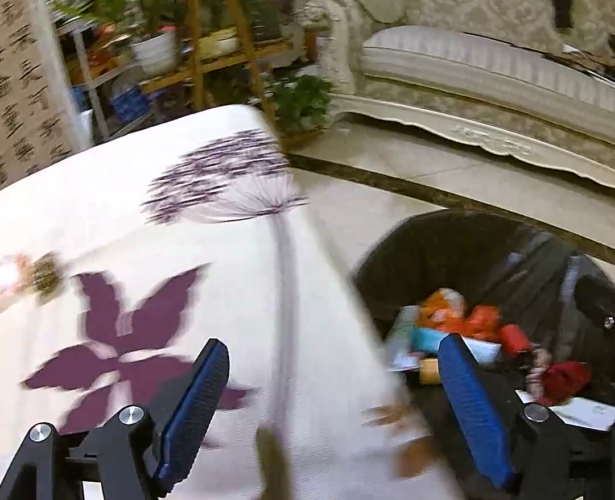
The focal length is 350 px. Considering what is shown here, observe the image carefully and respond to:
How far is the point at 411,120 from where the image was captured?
1384mm

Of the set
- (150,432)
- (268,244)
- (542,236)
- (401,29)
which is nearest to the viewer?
(150,432)

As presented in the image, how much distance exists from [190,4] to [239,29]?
0.200 meters

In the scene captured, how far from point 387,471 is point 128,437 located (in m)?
0.091

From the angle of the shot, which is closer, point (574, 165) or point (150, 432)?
point (150, 432)

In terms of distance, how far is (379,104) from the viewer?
1410 millimetres

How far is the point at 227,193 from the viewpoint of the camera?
0.233 m

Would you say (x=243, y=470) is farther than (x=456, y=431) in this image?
No

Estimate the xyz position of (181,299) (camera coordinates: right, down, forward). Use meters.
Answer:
(-0.067, 0.026, 0.174)

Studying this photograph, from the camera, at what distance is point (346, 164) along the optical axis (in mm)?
1378

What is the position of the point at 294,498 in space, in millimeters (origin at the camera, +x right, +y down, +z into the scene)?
(-6, 90, 104)

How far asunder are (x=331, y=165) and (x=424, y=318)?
1.130m

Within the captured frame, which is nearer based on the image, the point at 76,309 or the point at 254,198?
the point at 76,309

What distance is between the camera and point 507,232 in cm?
31.4

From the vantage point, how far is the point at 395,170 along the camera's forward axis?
4.363ft

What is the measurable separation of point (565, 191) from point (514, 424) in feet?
5.127

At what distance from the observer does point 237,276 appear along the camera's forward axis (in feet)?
0.595

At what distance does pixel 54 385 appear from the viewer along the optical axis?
0.139m

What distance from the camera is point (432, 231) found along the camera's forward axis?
1.055ft

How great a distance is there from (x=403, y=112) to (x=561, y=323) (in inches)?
51.54

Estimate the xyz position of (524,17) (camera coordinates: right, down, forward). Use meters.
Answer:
(1.082, -1.211, 1.233)

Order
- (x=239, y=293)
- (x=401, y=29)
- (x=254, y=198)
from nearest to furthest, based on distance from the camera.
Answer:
(x=239, y=293)
(x=254, y=198)
(x=401, y=29)

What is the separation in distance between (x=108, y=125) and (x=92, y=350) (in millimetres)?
1321
